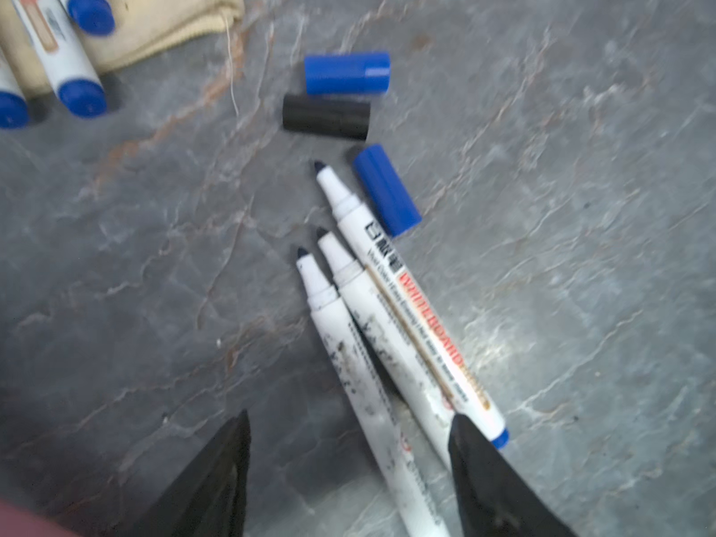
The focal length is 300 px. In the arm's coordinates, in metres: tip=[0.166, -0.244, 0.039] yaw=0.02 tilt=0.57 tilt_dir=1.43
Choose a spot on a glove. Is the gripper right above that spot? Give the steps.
Glove: pixel (166, 32)
Where the gripper would land: (332, 406)
Error right in the image: about -0.065 m
Error up in the image: about 0.135 m
Image right, in the arm's axes = (cos(yaw), sin(yaw)) = (cos(0.02), sin(0.02)) = (1.000, 0.020)
Image up, in the arm's axes = (-sin(yaw), cos(yaw)) = (-0.020, 1.000)
Move = error right * image right + error up * image up = -0.065 * (1.000, 0.020) + 0.135 * (-0.020, 1.000) = (-0.068, 0.134) m
Goal = tip + move = (0.166, -0.244) + (-0.068, 0.134) = (0.098, -0.110) m
Length of the move = sqrt((-0.068)^2 + 0.134^2) = 0.150 m
Lined up (within 0.02 m)? 0.150 >= 0.02, so no
